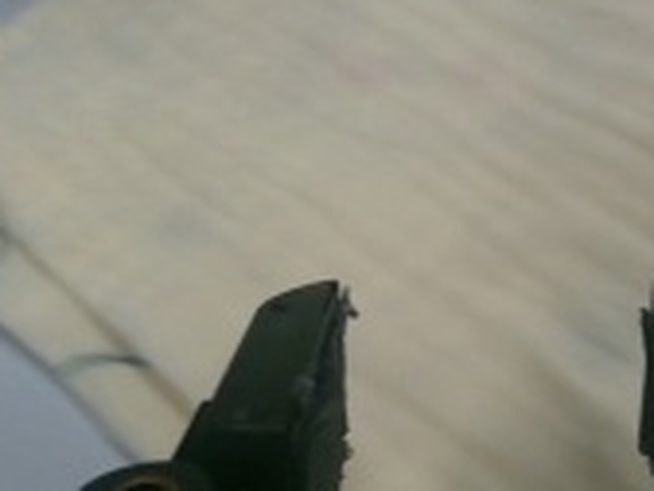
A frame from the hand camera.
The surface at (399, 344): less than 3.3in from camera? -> No.
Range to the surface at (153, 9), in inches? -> 8.4in or so.
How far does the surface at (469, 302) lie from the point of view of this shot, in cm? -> It's roughly 15.2cm from the lens.
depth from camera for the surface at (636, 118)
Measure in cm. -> About 16.4cm.
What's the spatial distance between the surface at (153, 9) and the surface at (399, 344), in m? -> I'd say 0.111m.
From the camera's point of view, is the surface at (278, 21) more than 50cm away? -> No.
